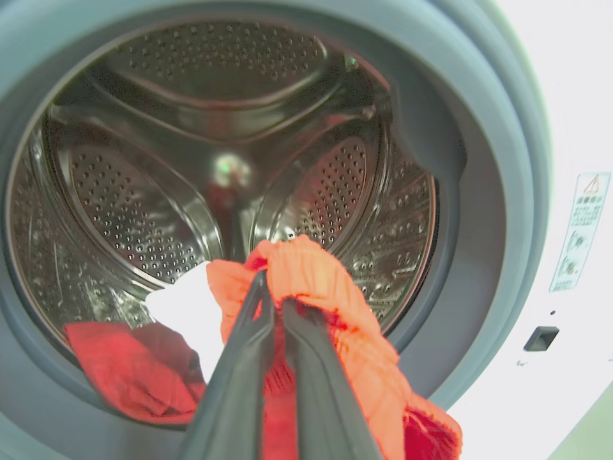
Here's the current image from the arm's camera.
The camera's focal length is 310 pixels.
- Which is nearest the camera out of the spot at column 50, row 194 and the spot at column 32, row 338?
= spot at column 32, row 338
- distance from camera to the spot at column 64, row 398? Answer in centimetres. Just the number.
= 19.1
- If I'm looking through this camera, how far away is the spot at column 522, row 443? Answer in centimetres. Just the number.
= 22.8
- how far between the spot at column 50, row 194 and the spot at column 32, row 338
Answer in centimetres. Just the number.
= 17.3
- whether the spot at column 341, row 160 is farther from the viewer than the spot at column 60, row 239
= Yes
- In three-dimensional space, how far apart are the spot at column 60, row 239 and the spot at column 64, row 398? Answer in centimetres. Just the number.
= 17.9
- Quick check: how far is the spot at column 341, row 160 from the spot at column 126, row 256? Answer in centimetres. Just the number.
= 30.3
